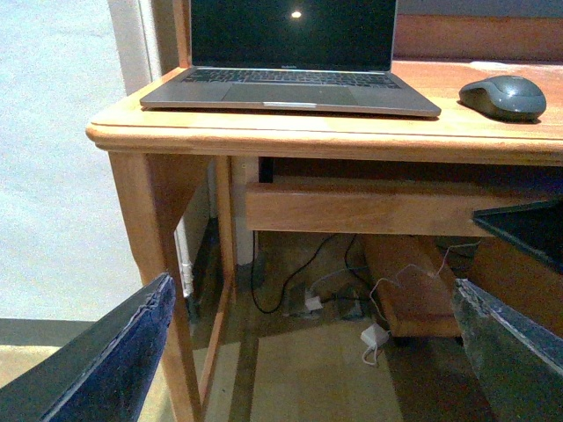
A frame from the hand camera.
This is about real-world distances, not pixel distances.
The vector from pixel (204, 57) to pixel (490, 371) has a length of 54.3cm.
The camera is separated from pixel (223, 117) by 33.6cm.
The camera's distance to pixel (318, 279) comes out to 126.7cm.
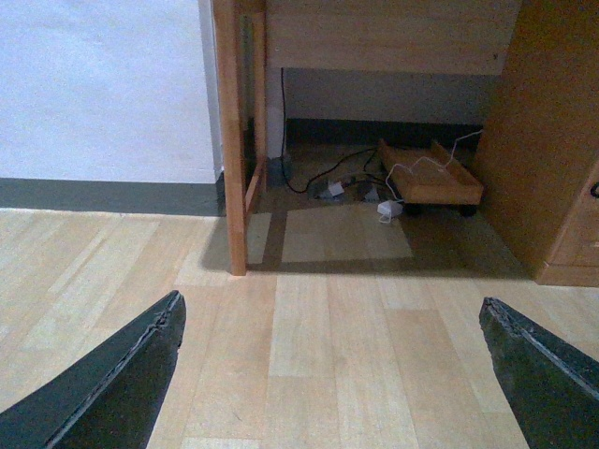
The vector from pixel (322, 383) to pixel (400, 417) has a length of 14.2cm.
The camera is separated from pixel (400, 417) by 61.4cm.
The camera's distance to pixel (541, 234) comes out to 96.7cm.
